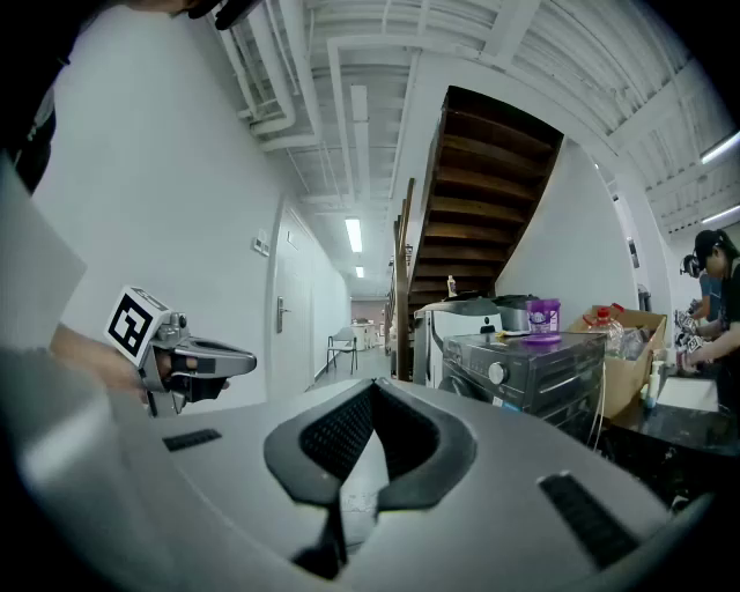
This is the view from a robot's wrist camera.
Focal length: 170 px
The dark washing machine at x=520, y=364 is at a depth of 0.37 meters.
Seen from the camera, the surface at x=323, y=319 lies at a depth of 2.98 meters.
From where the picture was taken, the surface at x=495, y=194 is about 1.36 meters away.
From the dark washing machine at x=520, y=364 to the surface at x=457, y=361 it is 0.36 meters.
